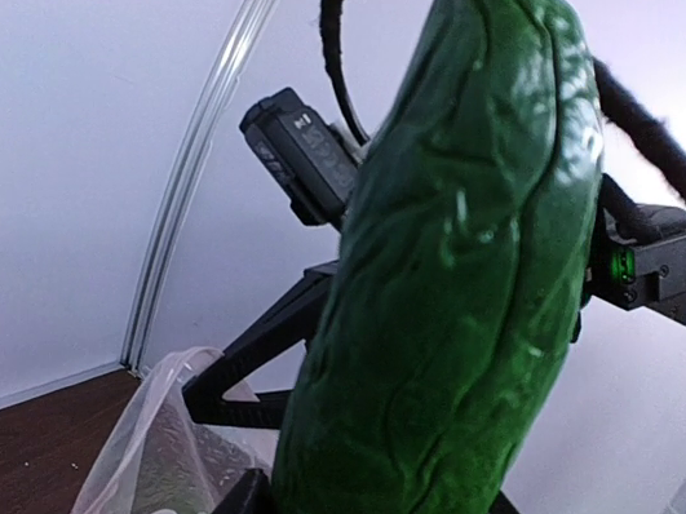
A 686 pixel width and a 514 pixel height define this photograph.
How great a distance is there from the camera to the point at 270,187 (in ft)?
2.068

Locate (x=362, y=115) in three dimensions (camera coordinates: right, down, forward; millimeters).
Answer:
(27, -201, 595)

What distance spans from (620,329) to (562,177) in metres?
0.569

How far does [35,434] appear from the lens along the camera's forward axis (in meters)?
0.408

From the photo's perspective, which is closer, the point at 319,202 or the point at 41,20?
the point at 319,202

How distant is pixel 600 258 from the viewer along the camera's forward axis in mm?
198

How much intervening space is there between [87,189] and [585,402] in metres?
0.725

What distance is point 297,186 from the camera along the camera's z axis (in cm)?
16.3

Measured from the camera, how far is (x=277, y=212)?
2.057 feet

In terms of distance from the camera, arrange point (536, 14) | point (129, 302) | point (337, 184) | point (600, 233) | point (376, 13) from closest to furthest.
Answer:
point (536, 14) → point (337, 184) → point (600, 233) → point (376, 13) → point (129, 302)

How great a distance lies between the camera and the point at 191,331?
66.8cm

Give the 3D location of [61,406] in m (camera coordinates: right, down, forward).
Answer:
(-0.384, 0.199, 0.482)

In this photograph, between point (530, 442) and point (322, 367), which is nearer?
point (322, 367)

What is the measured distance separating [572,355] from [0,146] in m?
0.734

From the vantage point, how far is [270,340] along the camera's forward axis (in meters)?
0.160

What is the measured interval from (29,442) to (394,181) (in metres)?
0.556

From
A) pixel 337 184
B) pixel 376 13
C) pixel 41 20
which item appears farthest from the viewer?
pixel 376 13

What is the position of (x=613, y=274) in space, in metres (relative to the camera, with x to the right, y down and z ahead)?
(0.135, 0.008, 0.189)

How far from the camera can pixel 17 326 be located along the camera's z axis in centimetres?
44.7

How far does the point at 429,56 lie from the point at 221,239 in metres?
0.628

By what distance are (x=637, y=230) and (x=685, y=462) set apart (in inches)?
21.97

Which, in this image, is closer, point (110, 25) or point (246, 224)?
point (110, 25)

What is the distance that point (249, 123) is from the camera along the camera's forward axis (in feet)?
0.523
